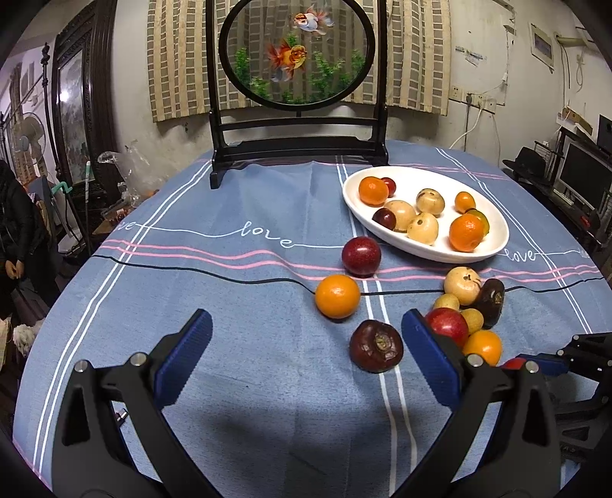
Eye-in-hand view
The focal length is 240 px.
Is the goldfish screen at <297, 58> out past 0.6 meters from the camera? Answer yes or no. no
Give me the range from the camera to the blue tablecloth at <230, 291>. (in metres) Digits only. 0.211
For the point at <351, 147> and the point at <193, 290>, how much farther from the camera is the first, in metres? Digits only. 0.253
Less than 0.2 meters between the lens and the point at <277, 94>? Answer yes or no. no
